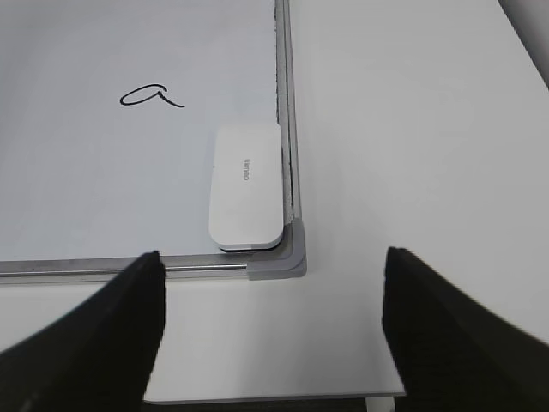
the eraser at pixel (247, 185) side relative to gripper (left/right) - left
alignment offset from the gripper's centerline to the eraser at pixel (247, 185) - 2 cm to the left; 7 cm down
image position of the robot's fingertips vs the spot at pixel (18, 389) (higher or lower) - higher
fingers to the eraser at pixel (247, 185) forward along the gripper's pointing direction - 22 cm
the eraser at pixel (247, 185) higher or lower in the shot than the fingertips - higher
